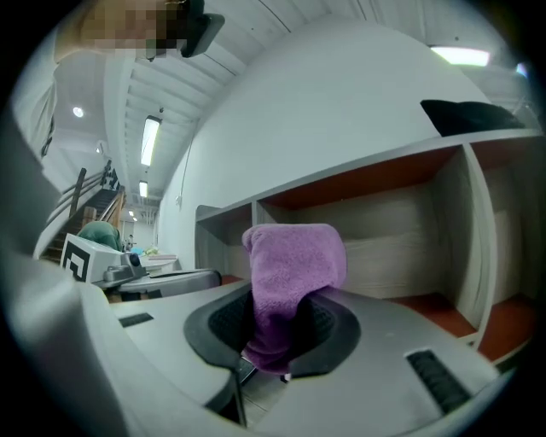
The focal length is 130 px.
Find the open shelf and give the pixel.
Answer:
[401,243]

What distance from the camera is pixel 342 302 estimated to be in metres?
0.06

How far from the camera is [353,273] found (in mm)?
222

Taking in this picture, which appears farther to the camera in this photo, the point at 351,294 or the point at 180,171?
the point at 180,171

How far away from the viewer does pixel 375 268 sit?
19.7 cm

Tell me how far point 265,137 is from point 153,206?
17.198 ft

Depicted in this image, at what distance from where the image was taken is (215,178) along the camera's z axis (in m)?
0.69

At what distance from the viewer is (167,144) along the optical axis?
6.055 ft

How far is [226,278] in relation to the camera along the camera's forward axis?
0.42 metres

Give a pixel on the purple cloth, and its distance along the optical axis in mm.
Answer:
(294, 260), 79 mm

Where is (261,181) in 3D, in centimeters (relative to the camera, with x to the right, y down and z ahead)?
(-3.8, -11.6, 43.3)

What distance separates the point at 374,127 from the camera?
0.22m

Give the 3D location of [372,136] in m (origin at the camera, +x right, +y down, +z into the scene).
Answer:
(0.228, -0.181, 0.223)

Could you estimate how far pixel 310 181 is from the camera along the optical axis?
164 mm

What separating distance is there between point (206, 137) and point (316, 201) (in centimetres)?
119.1

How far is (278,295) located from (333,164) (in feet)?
1.00

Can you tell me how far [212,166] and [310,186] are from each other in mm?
776

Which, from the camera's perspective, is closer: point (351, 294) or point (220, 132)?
point (351, 294)

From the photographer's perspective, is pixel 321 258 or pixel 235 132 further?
pixel 235 132
